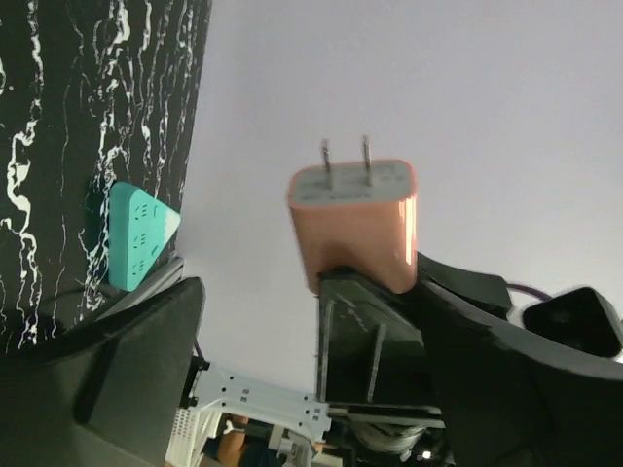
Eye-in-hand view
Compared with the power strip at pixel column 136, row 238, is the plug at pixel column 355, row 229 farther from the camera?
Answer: no
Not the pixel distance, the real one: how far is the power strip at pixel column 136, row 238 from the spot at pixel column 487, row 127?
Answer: approximately 62.8 centimetres
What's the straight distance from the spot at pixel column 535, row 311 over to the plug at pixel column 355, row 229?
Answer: approximately 15.7 centimetres
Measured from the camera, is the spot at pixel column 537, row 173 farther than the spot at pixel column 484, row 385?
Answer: yes
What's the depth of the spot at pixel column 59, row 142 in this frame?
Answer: approximately 35.4 centimetres
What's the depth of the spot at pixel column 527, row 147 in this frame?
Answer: approximately 70.6 centimetres
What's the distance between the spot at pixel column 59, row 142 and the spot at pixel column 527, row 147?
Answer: approximately 73.5 centimetres
